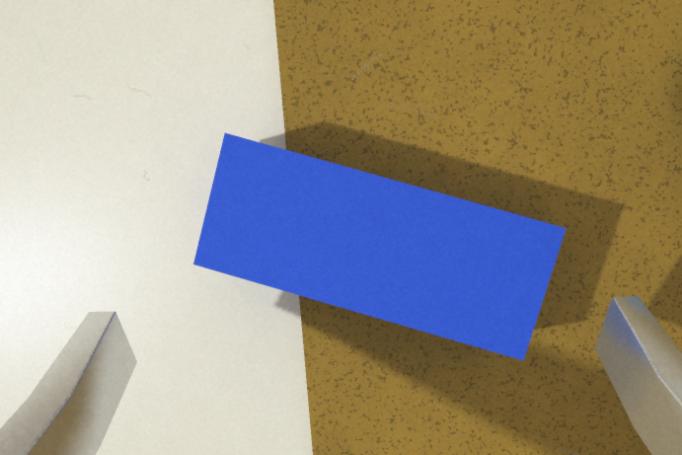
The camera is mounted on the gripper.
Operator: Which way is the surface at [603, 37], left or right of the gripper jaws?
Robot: right
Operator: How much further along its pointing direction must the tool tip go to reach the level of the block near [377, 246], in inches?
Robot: 0.6
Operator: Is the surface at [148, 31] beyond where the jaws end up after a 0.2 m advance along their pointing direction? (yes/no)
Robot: no
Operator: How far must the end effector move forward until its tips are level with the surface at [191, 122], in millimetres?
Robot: 57
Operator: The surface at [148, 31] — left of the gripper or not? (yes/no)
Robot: yes
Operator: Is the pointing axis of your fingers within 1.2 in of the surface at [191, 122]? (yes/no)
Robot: no
